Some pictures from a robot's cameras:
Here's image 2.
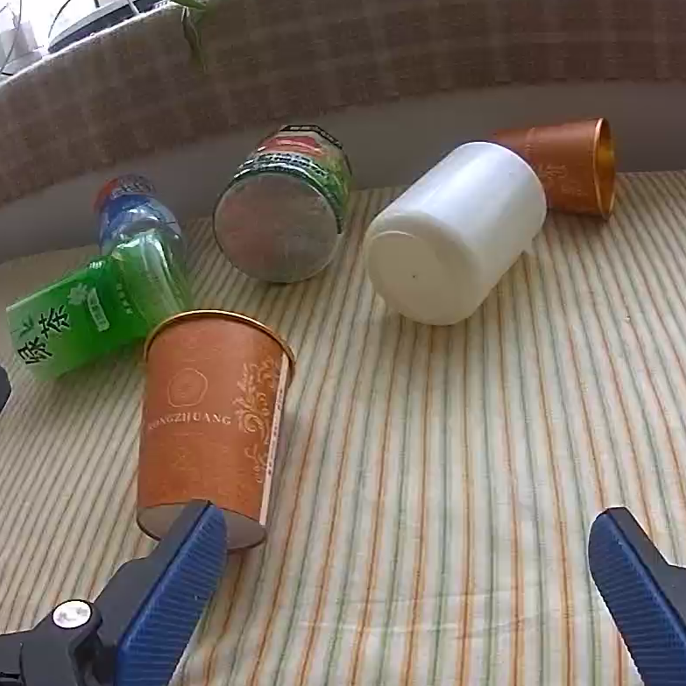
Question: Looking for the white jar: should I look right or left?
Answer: Right.

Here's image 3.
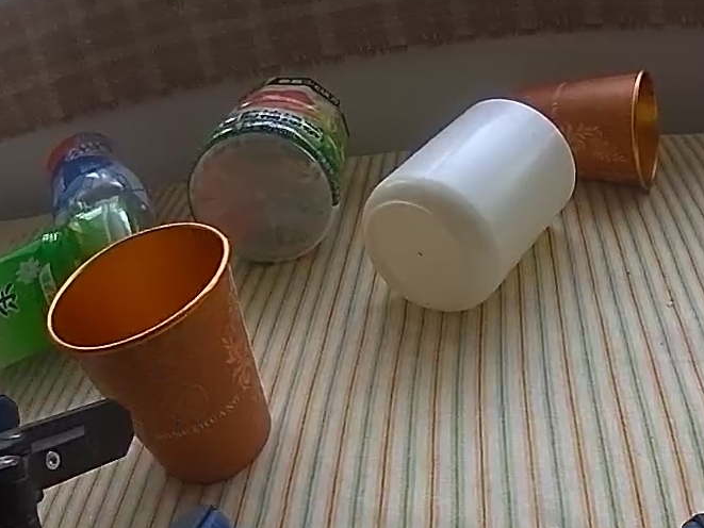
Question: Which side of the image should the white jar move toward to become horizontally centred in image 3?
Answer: Left.

